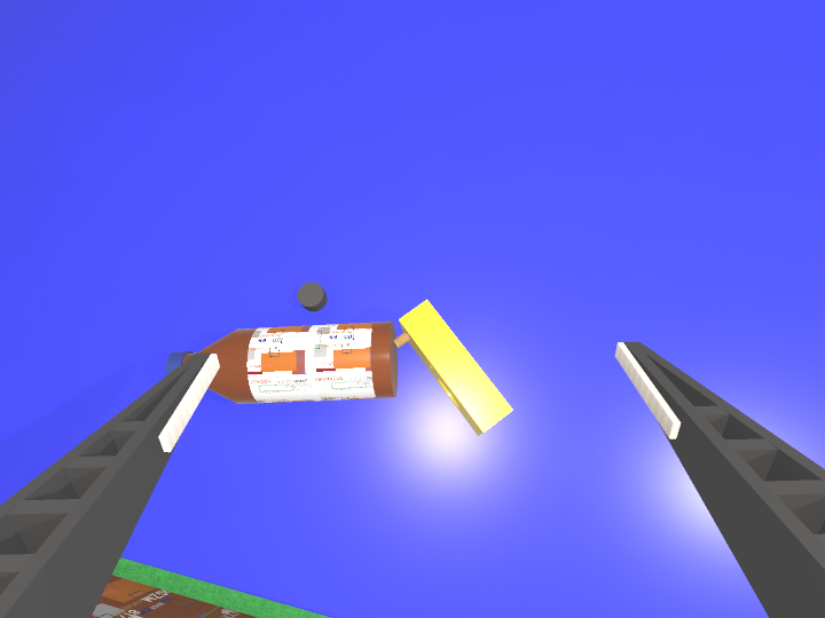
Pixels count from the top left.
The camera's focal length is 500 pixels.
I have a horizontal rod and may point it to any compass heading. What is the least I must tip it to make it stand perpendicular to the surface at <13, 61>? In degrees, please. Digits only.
90
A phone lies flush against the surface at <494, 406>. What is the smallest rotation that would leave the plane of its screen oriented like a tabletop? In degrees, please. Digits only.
0
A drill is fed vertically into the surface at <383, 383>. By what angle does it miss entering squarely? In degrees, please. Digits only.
48
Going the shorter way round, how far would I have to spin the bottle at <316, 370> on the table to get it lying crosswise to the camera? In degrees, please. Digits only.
2
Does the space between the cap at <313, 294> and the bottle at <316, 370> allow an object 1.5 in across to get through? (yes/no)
No.
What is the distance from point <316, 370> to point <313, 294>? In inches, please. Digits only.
3.7
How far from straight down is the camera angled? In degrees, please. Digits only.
17
